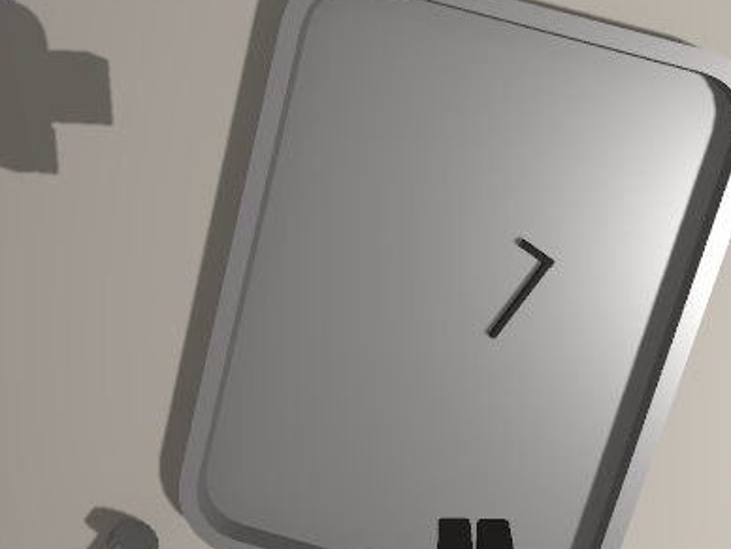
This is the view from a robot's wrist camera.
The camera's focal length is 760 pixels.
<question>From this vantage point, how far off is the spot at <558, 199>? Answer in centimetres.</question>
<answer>Approx. 25.9 cm</answer>
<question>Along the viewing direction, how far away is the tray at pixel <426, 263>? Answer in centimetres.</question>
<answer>Approx. 27.1 cm</answer>
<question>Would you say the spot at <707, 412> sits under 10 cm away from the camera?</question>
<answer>Nope</answer>
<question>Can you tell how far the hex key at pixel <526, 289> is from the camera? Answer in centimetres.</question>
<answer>Approx. 26.6 cm</answer>
